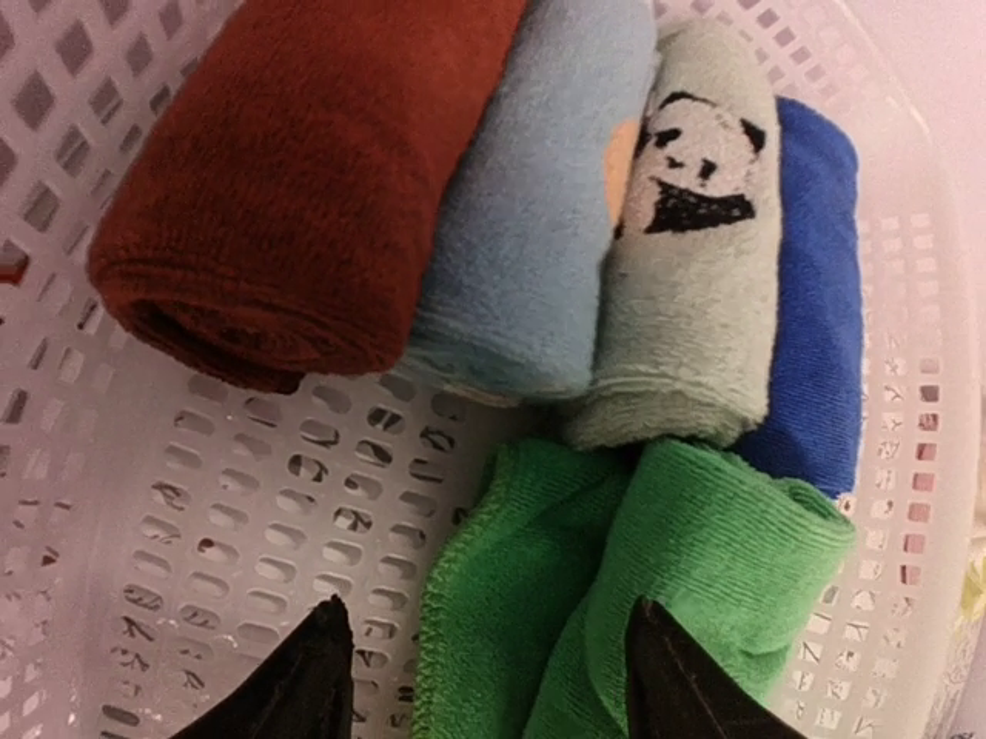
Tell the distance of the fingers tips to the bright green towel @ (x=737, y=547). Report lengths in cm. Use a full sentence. Right now, the bright green towel @ (x=737, y=547) is 5.5 cm from the gripper tips.
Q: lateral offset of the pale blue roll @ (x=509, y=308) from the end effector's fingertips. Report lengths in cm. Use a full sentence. The lateral offset of the pale blue roll @ (x=509, y=308) from the gripper fingertips is 0.4 cm right.
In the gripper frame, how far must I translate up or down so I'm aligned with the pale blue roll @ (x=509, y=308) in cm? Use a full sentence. According to the wrist camera, the pale blue roll @ (x=509, y=308) sits relative to the claw's center line at 5.2 cm up.
